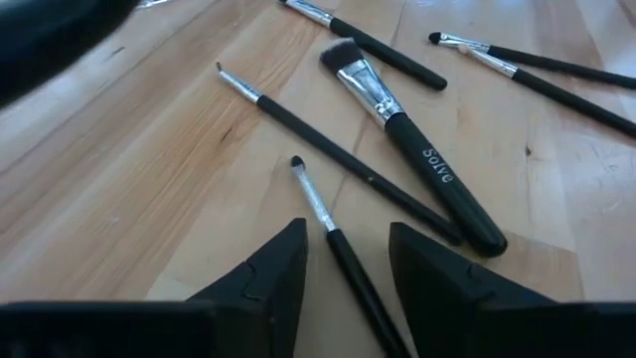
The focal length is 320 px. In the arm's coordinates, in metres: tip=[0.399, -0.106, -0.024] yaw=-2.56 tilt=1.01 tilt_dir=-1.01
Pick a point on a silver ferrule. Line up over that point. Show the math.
Silver ferrule: at (359, 78)
Going straight down, the gripper lands at: (350, 238)
Offset right in the image: about 0.008 m
Offset up in the image: about 0.082 m
Image right, in the arm's axes = (cos(yaw), sin(yaw)) = (cos(-2.56), sin(-2.56)) = (-0.836, -0.549)
Image up, in the arm's axes = (-sin(yaw), cos(yaw)) = (0.549, -0.836)
Move = offset right * image right + offset up * image up = 0.008 * (-0.836, -0.549) + 0.082 * (0.549, -0.836) = (0.038, -0.073) m
Target = tip + move = (0.399, -0.106) + (0.038, -0.073) = (0.437, -0.179) m
Distance to move = sqrt(0.038^2 + (-0.073)^2) = 0.082 m
Lined up before the move (within 0.02 m)? 0.082 >= 0.02, so no
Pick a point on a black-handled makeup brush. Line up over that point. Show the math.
Black-handled makeup brush: at (343, 60)
Going straight down, the gripper lands at: (350, 238)
Offset right in the image: about 0.001 m
Offset up in the image: about 0.096 m
Image right, in the arm's axes = (cos(yaw), sin(yaw)) = (cos(-2.56), sin(-2.56)) = (-0.836, -0.549)
Image up, in the arm's axes = (-sin(yaw), cos(yaw)) = (0.549, -0.836)
Move = offset right * image right + offset up * image up = 0.001 * (-0.836, -0.549) + 0.096 * (0.549, -0.836) = (0.052, -0.081) m
Target = tip + move = (0.399, -0.106) + (0.052, -0.081) = (0.451, -0.187) m
Distance to move = sqrt(0.052^2 + (-0.081)^2) = 0.096 m
Lined up before the move (within 0.02 m)? 0.096 >= 0.02, so no
